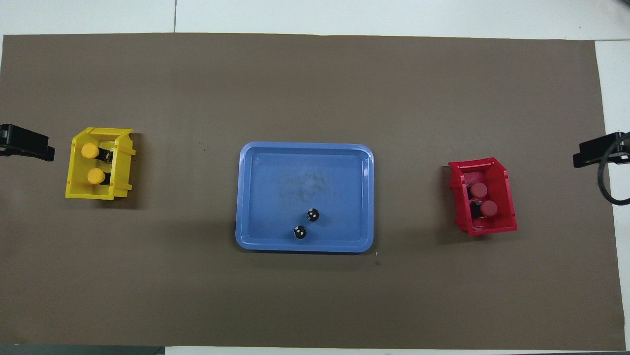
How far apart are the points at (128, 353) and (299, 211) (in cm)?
131.7
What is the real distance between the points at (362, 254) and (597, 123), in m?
0.702
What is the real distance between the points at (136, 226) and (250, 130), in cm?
37.0
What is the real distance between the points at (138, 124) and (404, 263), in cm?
77.0
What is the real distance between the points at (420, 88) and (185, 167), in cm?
64.1
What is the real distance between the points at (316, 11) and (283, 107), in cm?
28.2
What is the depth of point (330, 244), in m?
0.817
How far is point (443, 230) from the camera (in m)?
0.843
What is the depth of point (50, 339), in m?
0.811
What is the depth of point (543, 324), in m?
0.815
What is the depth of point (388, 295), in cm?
81.9
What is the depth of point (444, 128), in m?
0.877
